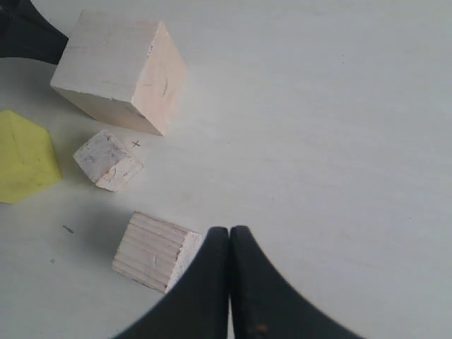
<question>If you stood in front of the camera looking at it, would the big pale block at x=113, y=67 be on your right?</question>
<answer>Yes</answer>
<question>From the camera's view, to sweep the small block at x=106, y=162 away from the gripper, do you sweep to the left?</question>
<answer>Yes</answer>
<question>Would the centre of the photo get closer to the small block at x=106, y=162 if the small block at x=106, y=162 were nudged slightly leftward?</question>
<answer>No</answer>
